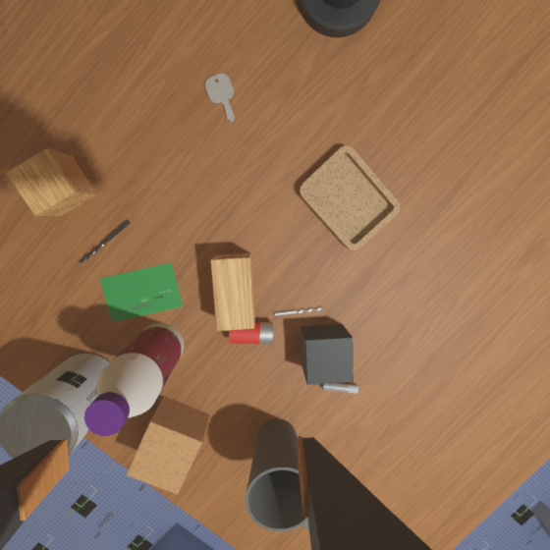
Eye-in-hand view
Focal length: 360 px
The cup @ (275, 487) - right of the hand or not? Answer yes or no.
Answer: yes
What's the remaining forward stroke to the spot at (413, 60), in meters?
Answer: Roughly 0.324 meters.
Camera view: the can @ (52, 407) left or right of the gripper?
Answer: Easy: left.
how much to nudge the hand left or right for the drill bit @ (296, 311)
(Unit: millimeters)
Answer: That's 55 millimeters to the right.
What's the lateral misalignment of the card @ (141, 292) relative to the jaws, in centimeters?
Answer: I'd say 12.8 centimeters to the left.
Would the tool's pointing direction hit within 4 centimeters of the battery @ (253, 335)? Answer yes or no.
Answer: no
